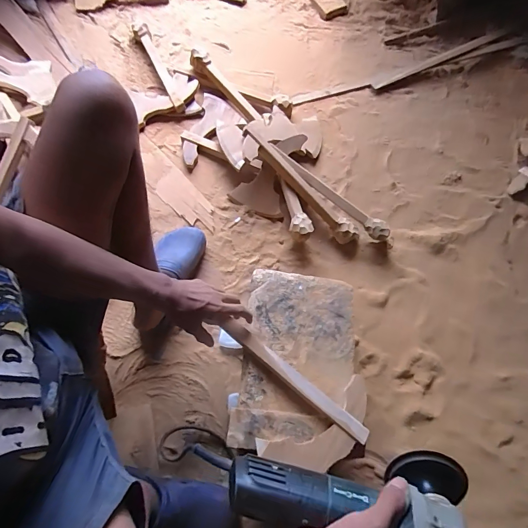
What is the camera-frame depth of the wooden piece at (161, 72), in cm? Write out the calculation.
Edges: (136, 23), (181, 112)
Real span across the line of sight ~ 29.8 cm
Span in pixels = sqrt((181 - 136)**2 + (112 - 23)**2) = 100 px
Focal length ~ 360 px
Depth = focal length * real span / span in pixels = 360 * 29.8 / 100 = 107.3 cm
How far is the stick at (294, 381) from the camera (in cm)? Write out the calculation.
Edges: (224, 321), (366, 440)
Real span across the line of sight ~ 32.7 cm
Span in pixels = sqrt((366 - 224)**2 + (440 - 321)**2) = 185 px
Depth = focal length * real span / span in pixels = 360 * 32.7 / 185 = 63.6 cm
